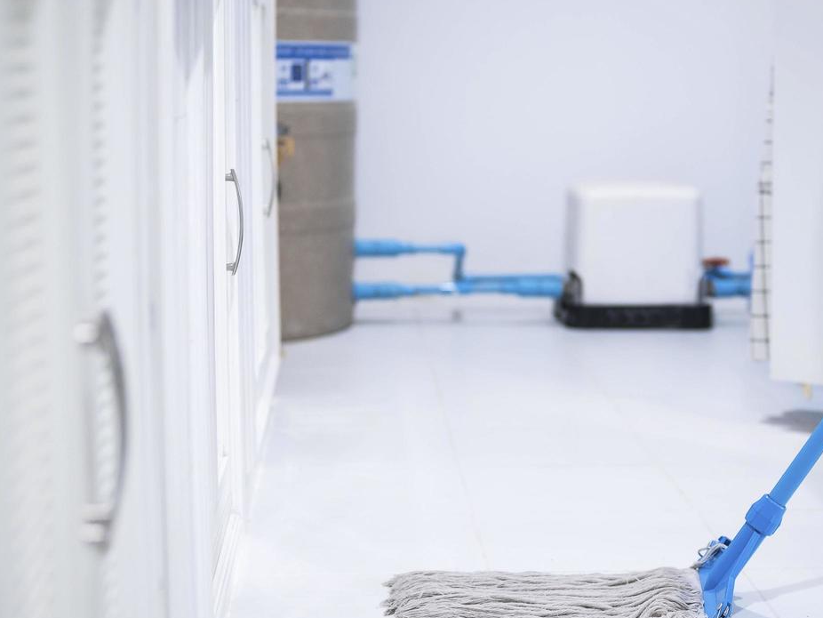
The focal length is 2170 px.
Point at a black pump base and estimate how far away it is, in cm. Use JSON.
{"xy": [632, 317], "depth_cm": 432.3}
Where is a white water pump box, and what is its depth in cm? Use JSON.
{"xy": [635, 243], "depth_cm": 428.2}
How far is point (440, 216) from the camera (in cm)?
456.4
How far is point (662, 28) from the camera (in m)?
4.59
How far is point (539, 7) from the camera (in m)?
4.55
